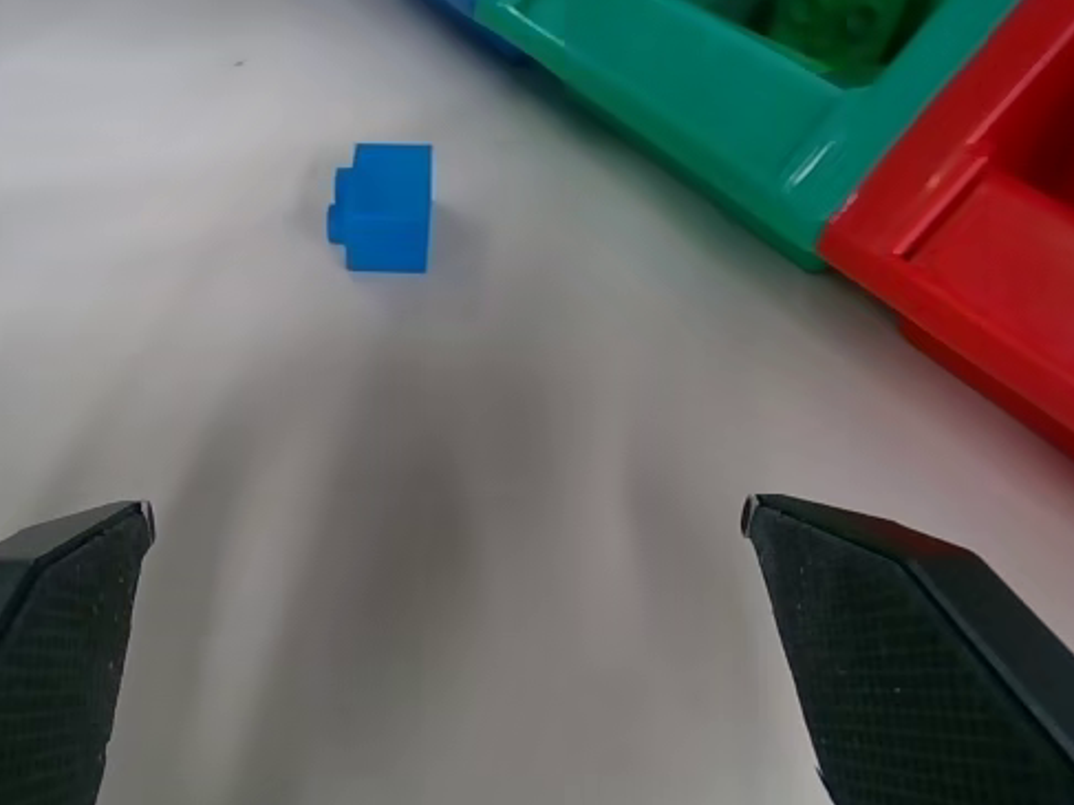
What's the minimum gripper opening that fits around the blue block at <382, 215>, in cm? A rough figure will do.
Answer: Around 2 cm.
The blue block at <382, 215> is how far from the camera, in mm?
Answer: Around 199 mm.
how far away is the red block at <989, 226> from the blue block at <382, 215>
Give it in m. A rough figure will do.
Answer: Around 0.12 m.
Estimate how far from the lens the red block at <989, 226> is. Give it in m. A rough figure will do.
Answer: Around 0.16 m.
